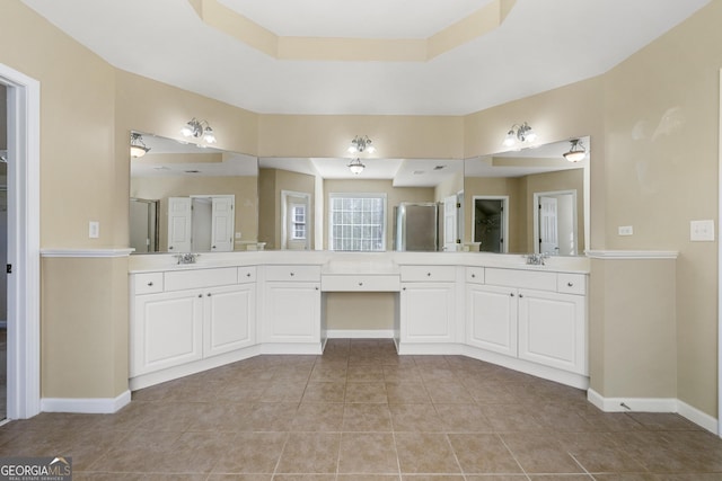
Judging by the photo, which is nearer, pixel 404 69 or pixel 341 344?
pixel 404 69

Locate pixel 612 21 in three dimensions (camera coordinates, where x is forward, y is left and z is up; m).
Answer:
(2.07, -1.54, 1.34)

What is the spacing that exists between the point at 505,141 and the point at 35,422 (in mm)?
4024

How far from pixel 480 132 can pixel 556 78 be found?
0.80 m

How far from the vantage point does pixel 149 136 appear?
275cm

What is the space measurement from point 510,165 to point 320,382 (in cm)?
255

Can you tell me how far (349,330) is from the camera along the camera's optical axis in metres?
3.64

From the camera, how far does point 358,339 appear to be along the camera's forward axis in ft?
11.8

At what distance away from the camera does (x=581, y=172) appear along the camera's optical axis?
2742 mm

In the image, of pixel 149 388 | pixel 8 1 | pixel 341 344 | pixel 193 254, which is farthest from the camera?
pixel 341 344

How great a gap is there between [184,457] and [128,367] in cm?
98

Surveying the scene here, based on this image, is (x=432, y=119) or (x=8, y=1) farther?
(x=432, y=119)

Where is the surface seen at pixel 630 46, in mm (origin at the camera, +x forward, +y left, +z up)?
(2275, -1817, 1310)

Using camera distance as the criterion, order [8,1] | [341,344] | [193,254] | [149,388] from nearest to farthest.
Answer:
[8,1] → [149,388] → [193,254] → [341,344]

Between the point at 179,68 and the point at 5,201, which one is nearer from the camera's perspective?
the point at 179,68

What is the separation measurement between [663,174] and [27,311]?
4067 millimetres

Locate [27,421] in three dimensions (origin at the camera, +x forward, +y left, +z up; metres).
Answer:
(2.00, 1.98, -1.08)

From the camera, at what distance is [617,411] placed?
2.16 metres

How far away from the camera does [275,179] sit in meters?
3.49

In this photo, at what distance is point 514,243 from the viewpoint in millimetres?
3150

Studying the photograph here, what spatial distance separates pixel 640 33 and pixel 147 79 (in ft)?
11.6

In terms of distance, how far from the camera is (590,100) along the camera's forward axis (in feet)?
8.66

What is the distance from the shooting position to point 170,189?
9.73 feet
